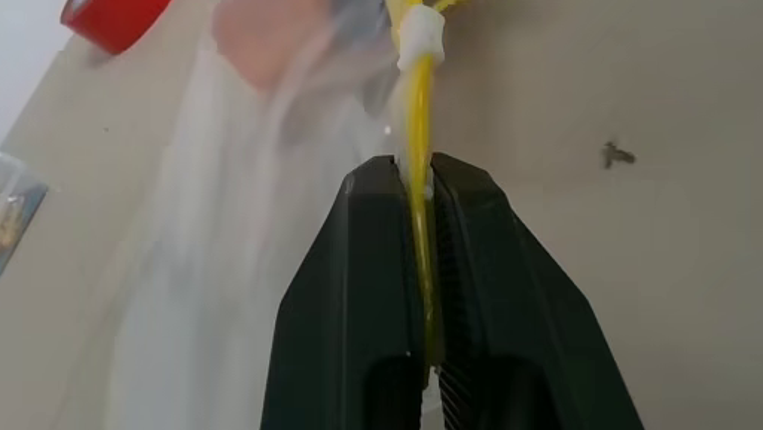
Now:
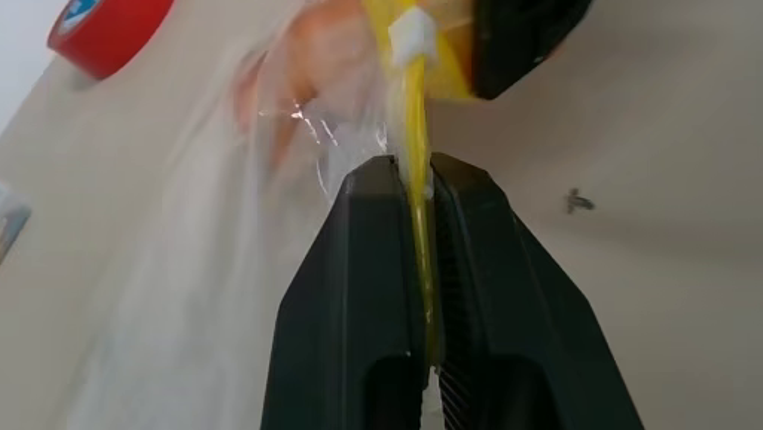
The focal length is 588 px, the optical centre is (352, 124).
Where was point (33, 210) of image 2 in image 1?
[50, 187]
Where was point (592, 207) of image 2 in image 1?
[632, 160]
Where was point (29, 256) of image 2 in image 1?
[46, 233]
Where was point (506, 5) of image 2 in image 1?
moved
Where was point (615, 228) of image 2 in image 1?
[658, 182]
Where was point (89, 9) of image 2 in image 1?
out of view
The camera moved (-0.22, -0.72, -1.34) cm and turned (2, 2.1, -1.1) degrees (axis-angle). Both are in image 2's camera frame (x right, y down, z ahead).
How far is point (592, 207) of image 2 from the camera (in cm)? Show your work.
In image 1: (632, 160)
Lens distortion: small
Without the rotation = (632, 160) rotated by (-2, -2.1, 1.1) degrees = (606, 185)
Parallax in y = 185 - 207 = -22 px
Pixels from centre = 185 - 124 = 61 px
Depth = (focal length * move down - pixels from centre * move ahead) / parallax = (588 * (-0.72) - 61 * (-1.34)) / (-22) = (-423.36 - (-81.74)) / (-22) = -341.62 / (-22) = 15.5 cm
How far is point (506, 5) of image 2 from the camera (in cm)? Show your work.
In image 1: it moved, so can't triangulate
Estimated depth ≈ 11.8 cm
